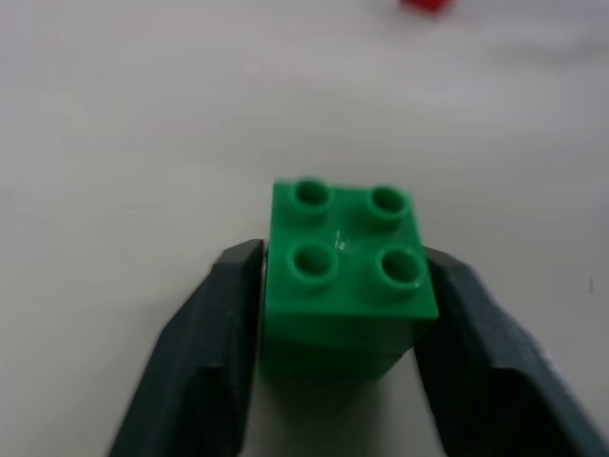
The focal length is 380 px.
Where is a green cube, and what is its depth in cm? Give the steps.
Position in the image: (349, 290)
Opposite edges: (266, 269), (431, 284)
Span in pixels = √((431 − 266)² + (284 − 269)²) = 166 px
Actual span ≈ 3.2 cm
Depth = focal length × actual span / span in pixels = 380 × 3.2 / 166 = 7.3 cm
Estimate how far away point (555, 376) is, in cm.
6.1
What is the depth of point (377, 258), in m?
0.070
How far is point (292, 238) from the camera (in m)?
0.077
